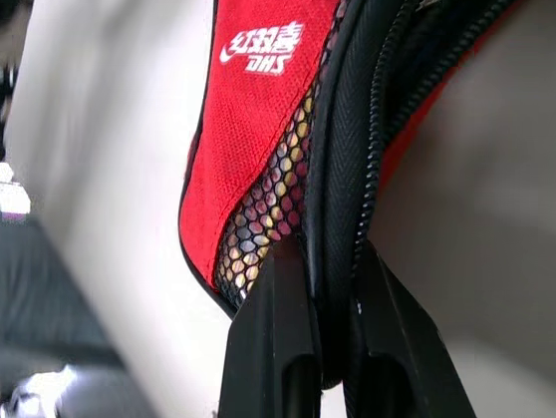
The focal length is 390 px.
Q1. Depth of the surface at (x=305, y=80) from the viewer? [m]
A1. 0.104 meters.

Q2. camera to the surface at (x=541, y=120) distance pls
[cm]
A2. 9.1 centimeters.

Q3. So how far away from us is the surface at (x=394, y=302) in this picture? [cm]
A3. 6.7 centimeters.

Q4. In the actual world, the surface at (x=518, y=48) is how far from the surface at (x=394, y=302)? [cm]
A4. 7.2 centimeters.

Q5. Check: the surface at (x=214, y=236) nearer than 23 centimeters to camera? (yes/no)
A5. Yes.

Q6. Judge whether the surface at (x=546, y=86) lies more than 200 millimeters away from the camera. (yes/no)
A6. No.

